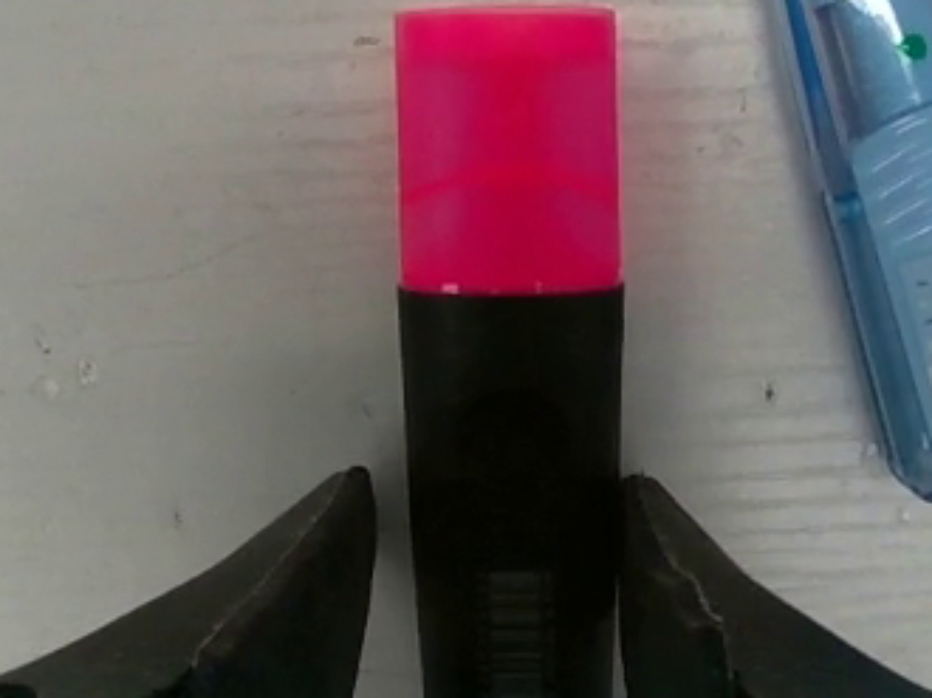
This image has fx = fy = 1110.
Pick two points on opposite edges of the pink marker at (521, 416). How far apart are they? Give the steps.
Actual size ≈ 2.6 cm
Endpoints: (406, 418), (615, 415)
Size in the image = √((615 - 406)² + (418 - 415)²) = 209 px
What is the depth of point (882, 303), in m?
0.134
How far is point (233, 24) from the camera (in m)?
0.139
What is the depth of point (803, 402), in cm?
14.8
